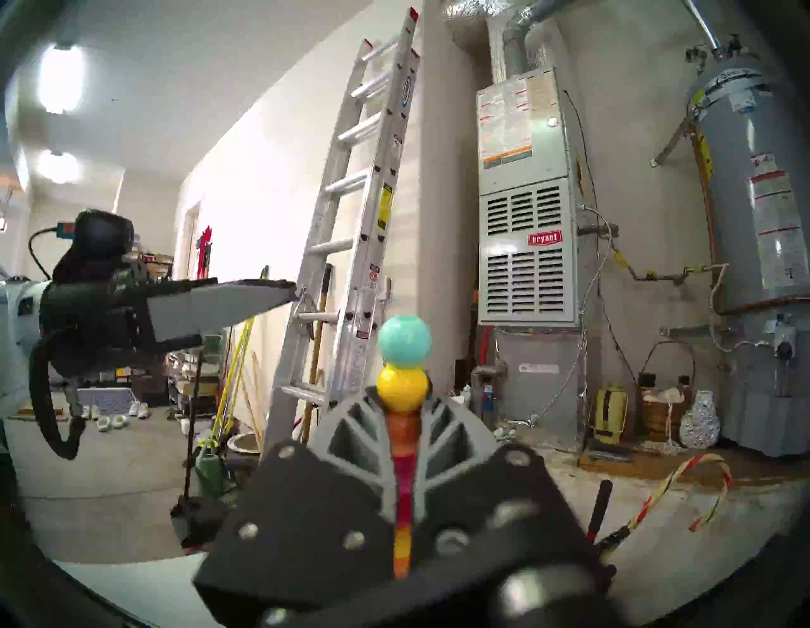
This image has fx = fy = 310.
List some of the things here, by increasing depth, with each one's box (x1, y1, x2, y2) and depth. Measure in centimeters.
- brown wicker basket: [639, 390, 692, 442]; 98.8 cm
- yellow container: [593, 387, 628, 444]; 101.9 cm
- aluminum ladder: [264, 8, 420, 450]; 155.8 cm

